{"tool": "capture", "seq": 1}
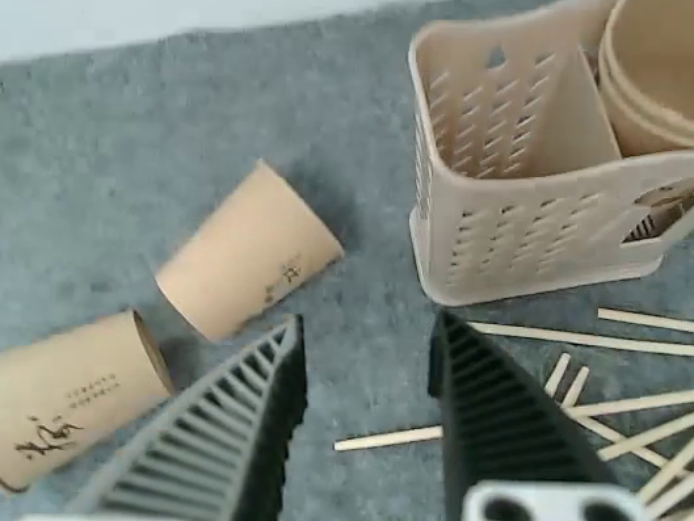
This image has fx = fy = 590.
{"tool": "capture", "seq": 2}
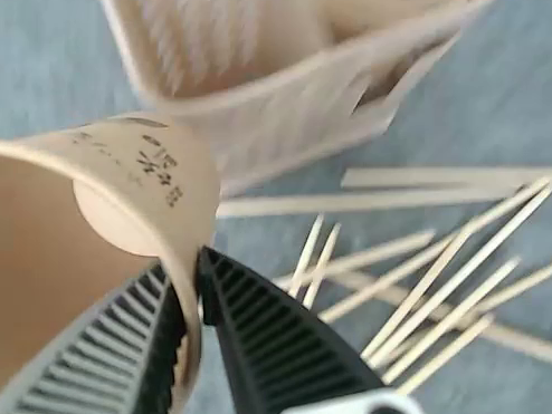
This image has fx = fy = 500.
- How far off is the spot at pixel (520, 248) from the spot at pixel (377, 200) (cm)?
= 8.6
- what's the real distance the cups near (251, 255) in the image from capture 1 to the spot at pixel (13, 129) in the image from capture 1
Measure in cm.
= 24.9
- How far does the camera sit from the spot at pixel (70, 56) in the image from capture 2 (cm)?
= 32.7
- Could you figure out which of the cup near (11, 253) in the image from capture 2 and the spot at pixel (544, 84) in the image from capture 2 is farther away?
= spot at pixel (544, 84) in the image from capture 2
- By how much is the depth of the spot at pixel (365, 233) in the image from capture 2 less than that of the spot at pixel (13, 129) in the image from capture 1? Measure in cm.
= 13.9
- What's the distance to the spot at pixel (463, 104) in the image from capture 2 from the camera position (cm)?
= 31.0
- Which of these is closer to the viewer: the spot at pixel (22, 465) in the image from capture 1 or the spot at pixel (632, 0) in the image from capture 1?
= spot at pixel (632, 0) in the image from capture 1
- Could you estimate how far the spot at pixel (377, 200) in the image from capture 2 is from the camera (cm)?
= 30.7
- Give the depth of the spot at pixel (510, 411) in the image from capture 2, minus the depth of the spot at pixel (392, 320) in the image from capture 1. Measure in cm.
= -5.0
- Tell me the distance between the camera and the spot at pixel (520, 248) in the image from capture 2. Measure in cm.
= 30.5
